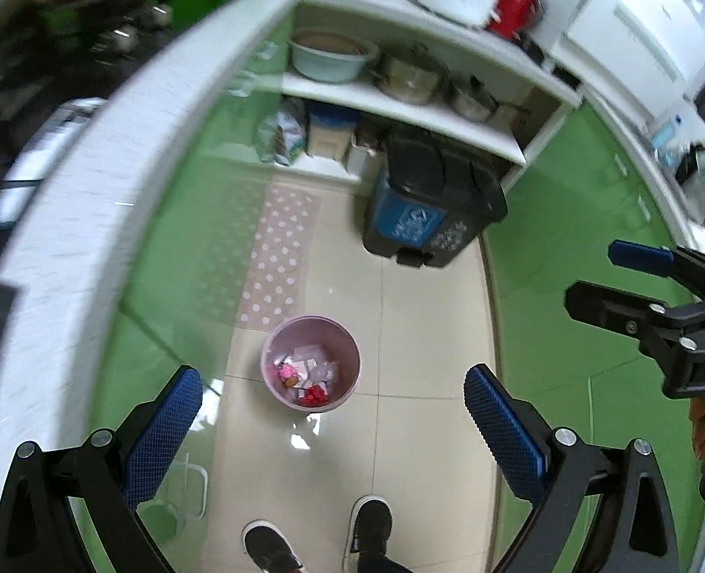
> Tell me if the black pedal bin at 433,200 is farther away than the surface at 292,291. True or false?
false
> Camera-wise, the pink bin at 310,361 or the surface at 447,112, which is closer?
pink bin at 310,361
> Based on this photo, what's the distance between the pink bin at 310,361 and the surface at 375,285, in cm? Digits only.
39.9
